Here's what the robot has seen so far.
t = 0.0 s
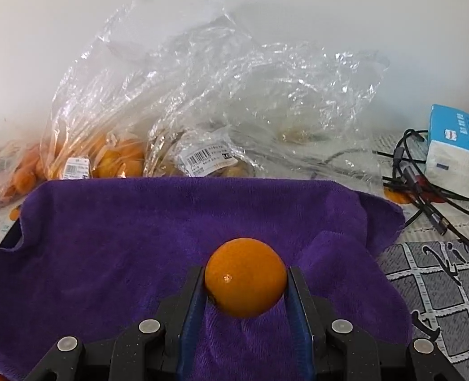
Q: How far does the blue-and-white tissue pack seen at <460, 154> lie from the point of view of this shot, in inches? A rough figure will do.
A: It's roughly 9 inches from the lens.
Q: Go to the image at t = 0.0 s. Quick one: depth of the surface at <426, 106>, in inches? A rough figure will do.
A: Roughly 13 inches.
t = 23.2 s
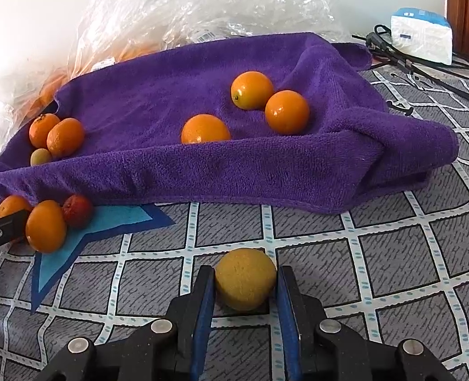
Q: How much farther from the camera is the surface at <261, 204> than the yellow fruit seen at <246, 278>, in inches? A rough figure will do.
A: by 2 inches
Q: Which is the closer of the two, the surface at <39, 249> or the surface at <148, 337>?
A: The surface at <148, 337> is nearer the lens.
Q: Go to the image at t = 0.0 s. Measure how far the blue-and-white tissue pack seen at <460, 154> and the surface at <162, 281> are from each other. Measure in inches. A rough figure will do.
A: Estimated: 12 inches.
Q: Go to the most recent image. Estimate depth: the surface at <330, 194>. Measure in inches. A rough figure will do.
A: About 5 inches.
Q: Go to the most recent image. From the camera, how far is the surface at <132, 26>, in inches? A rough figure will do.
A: Somewhere near 14 inches.
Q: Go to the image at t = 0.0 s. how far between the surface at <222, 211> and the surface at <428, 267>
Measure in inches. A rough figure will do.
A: Around 7 inches, point to point.
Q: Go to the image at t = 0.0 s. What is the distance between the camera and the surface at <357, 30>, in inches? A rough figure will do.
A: The depth is 11 inches.
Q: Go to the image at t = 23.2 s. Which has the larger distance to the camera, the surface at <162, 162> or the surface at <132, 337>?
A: It would be the surface at <162, 162>.
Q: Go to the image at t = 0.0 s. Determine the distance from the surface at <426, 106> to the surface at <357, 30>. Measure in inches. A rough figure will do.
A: ~6 inches
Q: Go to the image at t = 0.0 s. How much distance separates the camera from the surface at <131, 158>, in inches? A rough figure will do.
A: Depth: 12 inches.
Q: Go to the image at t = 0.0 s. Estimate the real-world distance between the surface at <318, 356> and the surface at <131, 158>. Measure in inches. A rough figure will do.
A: Approximately 12 inches.
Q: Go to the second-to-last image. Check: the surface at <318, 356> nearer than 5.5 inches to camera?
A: Yep.
